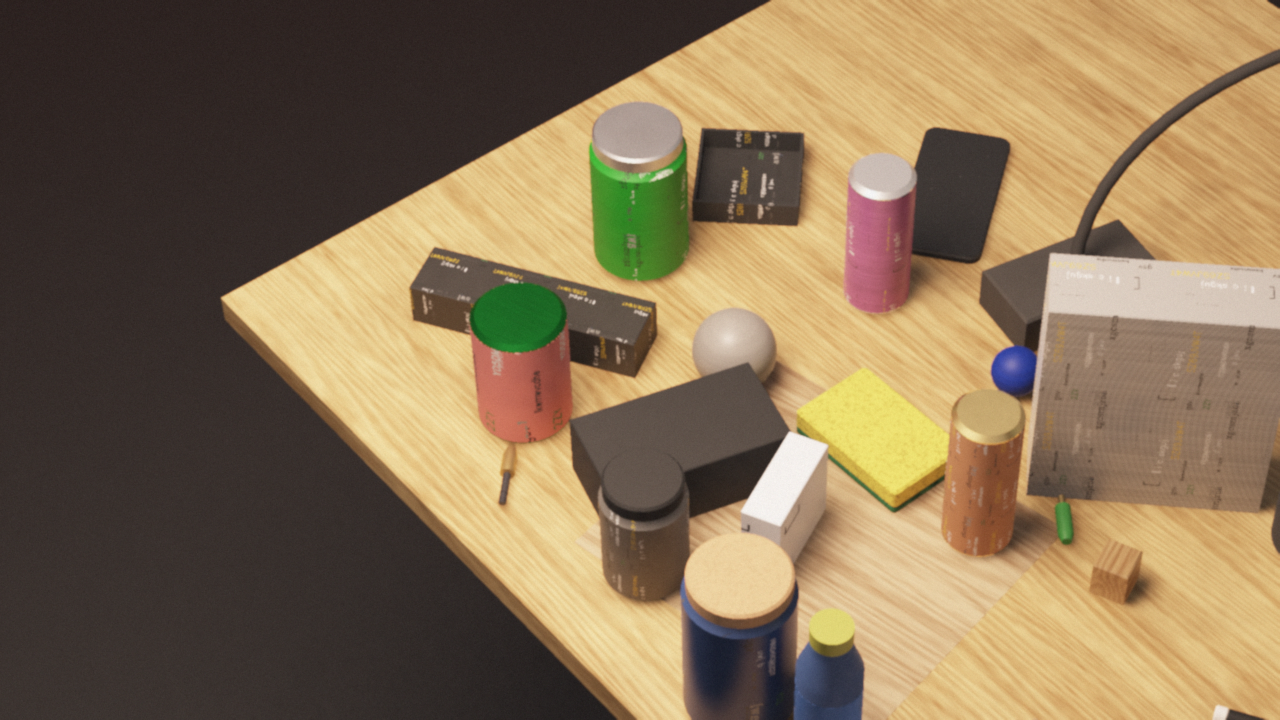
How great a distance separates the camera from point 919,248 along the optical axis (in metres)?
2.187

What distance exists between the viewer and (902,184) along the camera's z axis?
205.6 cm

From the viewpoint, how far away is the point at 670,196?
2.116 m

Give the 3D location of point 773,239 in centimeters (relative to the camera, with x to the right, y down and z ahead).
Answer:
(11.1, -10.0, 221.0)

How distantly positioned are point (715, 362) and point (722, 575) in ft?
0.990

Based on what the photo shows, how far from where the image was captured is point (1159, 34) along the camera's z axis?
2.378 meters

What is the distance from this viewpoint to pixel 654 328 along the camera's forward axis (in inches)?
83.53

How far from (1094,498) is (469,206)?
59.2 centimetres

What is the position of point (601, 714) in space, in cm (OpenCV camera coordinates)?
(-4.2, 38.8, 291.0)

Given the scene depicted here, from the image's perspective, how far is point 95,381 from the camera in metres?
3.273

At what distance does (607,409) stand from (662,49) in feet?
5.710

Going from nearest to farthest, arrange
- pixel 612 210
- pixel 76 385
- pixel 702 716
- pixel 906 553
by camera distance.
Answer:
pixel 702 716 < pixel 906 553 < pixel 612 210 < pixel 76 385

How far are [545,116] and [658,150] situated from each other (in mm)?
1519

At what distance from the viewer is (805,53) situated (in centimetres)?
237.3

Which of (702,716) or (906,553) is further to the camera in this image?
(906,553)

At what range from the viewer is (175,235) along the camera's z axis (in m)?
3.449

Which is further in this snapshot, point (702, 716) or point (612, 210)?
point (612, 210)

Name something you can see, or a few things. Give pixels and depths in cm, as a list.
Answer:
- can (521, 362): 198.9 cm
- ball (734, 343): 204.4 cm
